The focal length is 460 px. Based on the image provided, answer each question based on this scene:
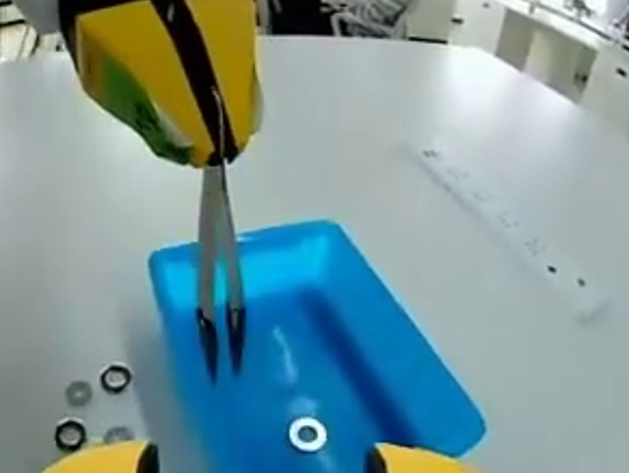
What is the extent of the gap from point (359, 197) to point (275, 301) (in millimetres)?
158

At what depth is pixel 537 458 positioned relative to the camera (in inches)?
9.20

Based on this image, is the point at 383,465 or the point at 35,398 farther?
the point at 35,398

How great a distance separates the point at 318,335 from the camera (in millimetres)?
284

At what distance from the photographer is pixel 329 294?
0.988 feet

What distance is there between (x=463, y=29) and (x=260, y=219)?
132.65 inches

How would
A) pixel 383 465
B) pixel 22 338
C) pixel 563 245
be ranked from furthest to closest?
1. pixel 563 245
2. pixel 22 338
3. pixel 383 465

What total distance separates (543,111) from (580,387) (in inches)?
24.78

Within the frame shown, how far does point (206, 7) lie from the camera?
0.360 ft

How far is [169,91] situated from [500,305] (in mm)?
309

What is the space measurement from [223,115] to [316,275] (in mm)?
210

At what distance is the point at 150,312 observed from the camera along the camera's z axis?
0.911ft

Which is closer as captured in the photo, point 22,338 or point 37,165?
point 22,338

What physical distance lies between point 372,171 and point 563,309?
0.230 metres

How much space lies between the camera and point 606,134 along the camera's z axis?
2.469 feet

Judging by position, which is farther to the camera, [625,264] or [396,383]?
[625,264]

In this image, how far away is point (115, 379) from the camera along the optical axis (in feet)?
0.769

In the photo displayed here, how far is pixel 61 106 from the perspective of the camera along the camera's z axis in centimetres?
49.5

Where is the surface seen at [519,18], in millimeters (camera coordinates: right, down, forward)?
(1398, -1439, 2584)

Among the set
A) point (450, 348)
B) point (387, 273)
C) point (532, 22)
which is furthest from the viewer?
point (532, 22)

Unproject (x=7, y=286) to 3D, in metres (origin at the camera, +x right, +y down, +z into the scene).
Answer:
(-0.214, 0.035, 0.268)

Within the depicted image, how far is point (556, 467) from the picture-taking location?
0.229 metres

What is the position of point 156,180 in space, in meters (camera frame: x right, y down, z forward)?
(-0.142, -0.051, 0.394)
